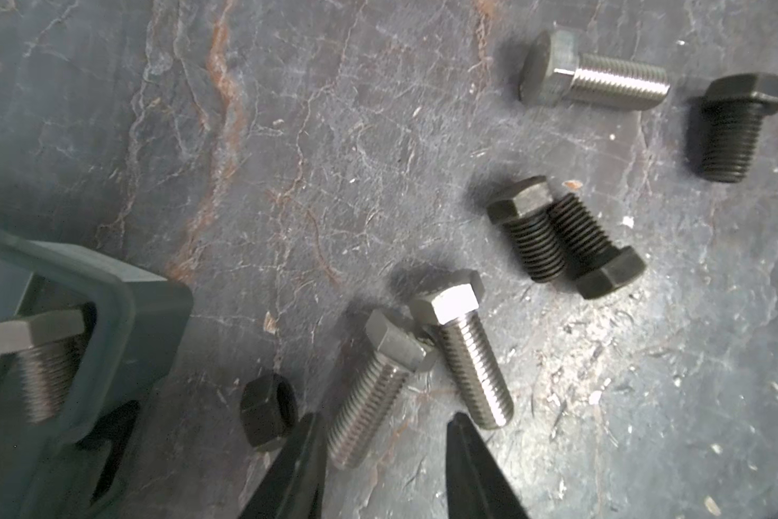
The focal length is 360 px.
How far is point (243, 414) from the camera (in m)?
0.115
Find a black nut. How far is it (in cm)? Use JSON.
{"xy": [266, 409], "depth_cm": 11.5}
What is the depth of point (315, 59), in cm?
14.6
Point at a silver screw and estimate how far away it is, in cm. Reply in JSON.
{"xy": [38, 361], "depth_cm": 10.9}
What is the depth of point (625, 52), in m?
0.146
